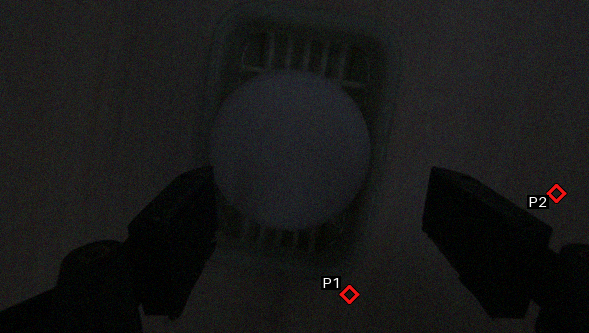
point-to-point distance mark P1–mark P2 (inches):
5.0
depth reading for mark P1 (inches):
6.9
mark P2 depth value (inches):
6.4
